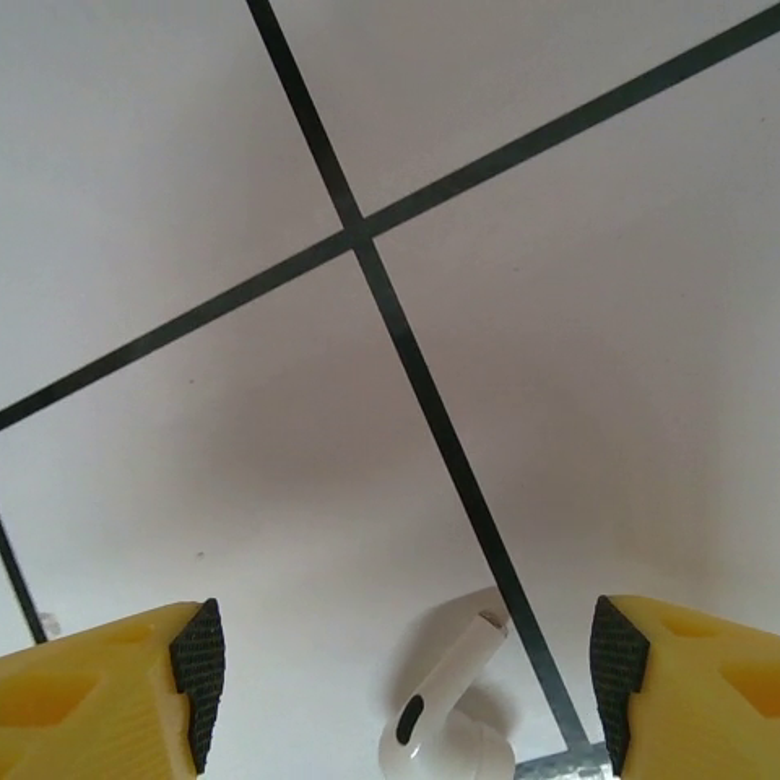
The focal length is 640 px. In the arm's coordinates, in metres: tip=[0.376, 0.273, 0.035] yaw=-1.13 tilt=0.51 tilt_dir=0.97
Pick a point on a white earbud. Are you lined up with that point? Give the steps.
White earbud: at (444, 715)
Where the gripper would land: (438, 583)
Offset right in the picture ≈ 0.001 m
Offset up in the picture ≈ -0.023 m
Picture right, in the arm's axes = (cos(yaw), sin(yaw)) = (cos(-1.13), sin(-1.13)) = (0.427, -0.904)
Picture up, in the arm's axes = (-sin(yaw), cos(yaw)) = (0.904, 0.427)
Move = offset right × picture right + offset up × picture up = 0.001 × (0.427, -0.904) + (-0.023) × (0.904, 0.427) = (-0.020, -0.011) m
Target = tip + move = (0.376, 0.273) + (-0.020, -0.011) = (0.356, 0.262) m
Length of the move = √((-0.020)² + (-0.011)²) = 0.023 m
Lined up (within 0.02 m)? 0.023 ≥ 0.02, so no
